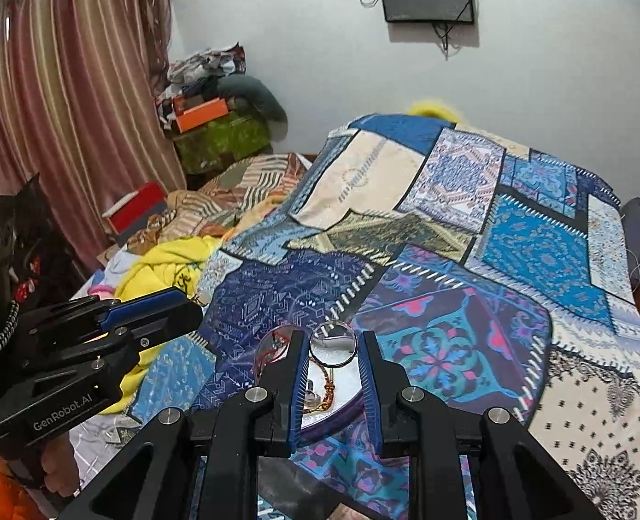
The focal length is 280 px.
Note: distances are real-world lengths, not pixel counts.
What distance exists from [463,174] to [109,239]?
178.0cm

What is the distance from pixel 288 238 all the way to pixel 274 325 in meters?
0.176

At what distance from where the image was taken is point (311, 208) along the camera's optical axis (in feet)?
1.710

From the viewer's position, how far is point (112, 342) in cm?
10.6

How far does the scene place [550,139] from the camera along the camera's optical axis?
89.6cm

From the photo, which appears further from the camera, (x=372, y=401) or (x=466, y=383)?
(x=466, y=383)

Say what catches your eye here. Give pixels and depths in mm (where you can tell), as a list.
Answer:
- thin silvery ring (332, 344)
- dish (337, 394): 202 mm

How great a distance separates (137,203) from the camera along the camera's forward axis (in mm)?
1012

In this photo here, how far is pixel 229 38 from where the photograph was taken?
133.3cm

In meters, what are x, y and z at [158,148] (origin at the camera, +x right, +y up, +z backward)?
(-1.018, 0.707, -1.489)

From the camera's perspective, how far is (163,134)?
1475mm

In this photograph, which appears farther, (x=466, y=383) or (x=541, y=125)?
(x=541, y=125)

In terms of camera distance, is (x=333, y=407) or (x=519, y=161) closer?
(x=333, y=407)

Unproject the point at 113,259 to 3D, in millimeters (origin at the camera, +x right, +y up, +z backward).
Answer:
(-666, 9, -739)

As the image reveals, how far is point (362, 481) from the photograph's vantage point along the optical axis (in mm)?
166

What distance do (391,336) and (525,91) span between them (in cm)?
130.2

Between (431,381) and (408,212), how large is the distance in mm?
342

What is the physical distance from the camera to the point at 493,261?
1.102 ft
